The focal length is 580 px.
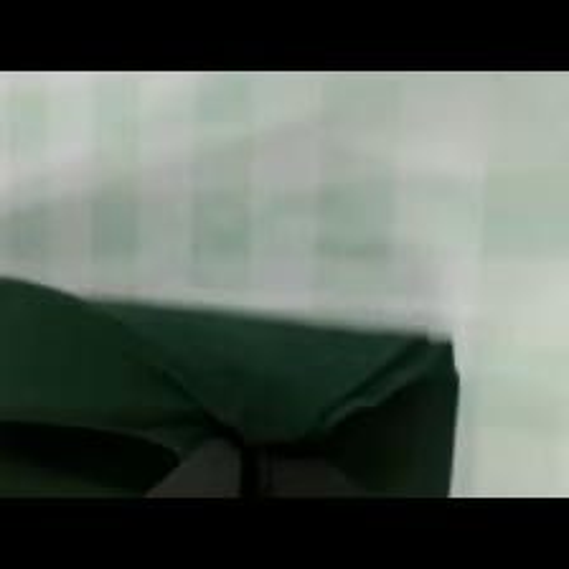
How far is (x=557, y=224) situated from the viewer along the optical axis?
0.259 meters

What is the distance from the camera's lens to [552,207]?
0.851 ft

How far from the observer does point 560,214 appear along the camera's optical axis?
25.8cm

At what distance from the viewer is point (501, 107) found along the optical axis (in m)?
0.267

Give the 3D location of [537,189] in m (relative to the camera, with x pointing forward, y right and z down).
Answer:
(0.262, 0.130, -0.057)

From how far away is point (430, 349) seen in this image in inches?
11.28

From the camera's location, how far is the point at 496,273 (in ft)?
0.891

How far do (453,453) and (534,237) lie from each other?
109mm

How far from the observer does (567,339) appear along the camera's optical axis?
25.9cm

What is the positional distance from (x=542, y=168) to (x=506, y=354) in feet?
0.278

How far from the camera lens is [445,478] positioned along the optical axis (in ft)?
0.929

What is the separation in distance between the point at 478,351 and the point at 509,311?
0.077ft

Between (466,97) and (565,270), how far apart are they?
92 millimetres

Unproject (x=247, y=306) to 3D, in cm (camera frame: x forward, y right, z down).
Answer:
(33.7, 0.0, -0.6)

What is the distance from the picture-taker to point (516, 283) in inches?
10.53

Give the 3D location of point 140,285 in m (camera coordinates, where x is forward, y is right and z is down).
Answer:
(0.377, -0.069, -0.020)

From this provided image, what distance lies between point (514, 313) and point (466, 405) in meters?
0.049

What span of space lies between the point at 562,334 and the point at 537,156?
0.263 ft
